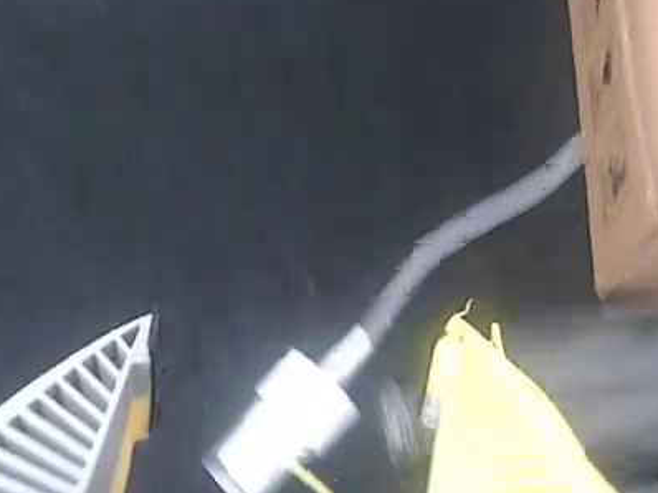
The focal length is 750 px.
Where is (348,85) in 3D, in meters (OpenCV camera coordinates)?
(0.007, -0.059, 0.273)

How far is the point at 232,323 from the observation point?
0.242 metres

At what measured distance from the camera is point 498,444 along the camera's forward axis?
102mm

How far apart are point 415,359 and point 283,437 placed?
49 millimetres

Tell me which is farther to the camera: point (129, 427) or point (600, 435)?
point (600, 435)

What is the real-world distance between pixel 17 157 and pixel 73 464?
0.683 ft

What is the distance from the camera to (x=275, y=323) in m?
0.242

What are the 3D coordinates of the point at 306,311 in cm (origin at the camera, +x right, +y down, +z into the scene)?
(-0.7, 2.1, 24.2)

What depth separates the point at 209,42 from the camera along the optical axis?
11.18 inches

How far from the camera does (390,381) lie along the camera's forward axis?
23.3 centimetres

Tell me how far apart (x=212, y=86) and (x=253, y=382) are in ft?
0.368

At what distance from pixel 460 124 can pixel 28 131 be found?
0.160 m

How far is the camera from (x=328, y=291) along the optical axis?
0.244m

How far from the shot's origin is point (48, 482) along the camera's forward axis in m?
0.087

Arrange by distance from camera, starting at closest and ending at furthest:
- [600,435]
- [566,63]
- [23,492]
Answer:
[23,492]
[600,435]
[566,63]

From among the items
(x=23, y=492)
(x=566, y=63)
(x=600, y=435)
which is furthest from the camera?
(x=566, y=63)

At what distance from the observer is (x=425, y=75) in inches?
10.75

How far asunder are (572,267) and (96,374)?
17.2 centimetres

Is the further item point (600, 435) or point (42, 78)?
point (42, 78)

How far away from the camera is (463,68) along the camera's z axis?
10.76 inches

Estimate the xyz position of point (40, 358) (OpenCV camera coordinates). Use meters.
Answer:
(-0.095, 0.037, 0.242)

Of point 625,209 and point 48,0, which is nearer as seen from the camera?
point 625,209

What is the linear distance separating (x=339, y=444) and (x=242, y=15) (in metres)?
0.164
